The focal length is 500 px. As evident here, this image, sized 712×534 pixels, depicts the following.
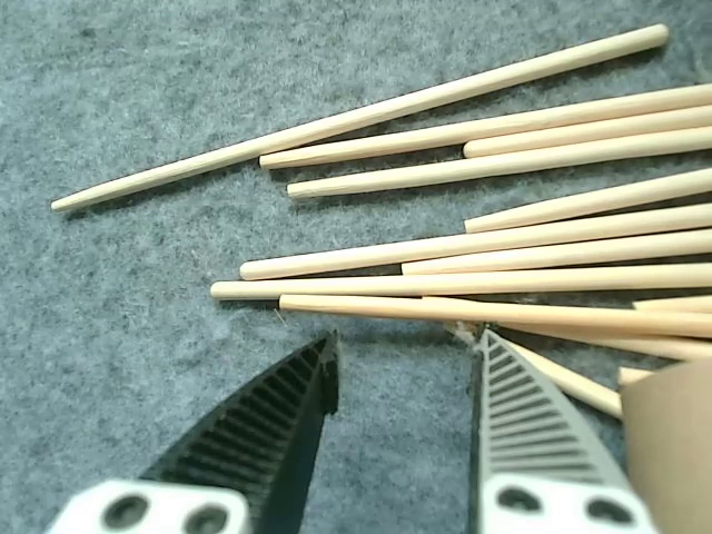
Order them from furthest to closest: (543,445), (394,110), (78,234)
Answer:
(78,234) → (394,110) → (543,445)

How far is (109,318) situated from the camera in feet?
0.533

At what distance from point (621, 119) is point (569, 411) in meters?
0.083

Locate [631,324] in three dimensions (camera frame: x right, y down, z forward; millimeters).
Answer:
(66, 14, 121)

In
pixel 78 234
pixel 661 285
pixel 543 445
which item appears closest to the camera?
pixel 543 445

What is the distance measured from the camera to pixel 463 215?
0.462 feet

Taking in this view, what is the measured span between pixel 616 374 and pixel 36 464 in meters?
0.175

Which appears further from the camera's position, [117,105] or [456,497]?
[117,105]

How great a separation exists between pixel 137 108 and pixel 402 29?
9.2 centimetres

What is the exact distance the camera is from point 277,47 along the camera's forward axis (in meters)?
0.163

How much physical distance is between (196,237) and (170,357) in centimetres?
3.8

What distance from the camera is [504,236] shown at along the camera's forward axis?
0.437ft

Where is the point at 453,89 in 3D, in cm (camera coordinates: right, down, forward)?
(2.8, -5.0, 14.3)

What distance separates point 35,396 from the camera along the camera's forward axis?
0.539 ft

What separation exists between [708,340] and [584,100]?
6.9cm

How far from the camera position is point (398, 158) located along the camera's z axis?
0.485 feet

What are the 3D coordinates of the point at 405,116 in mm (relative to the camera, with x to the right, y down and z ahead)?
(15, -44, 149)

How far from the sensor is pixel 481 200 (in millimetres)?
140

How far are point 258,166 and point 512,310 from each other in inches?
3.45

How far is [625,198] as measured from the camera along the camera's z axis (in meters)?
0.128

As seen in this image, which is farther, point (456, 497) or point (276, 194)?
point (276, 194)

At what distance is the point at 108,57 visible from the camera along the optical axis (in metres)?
0.178

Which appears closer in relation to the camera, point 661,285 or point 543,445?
point 543,445
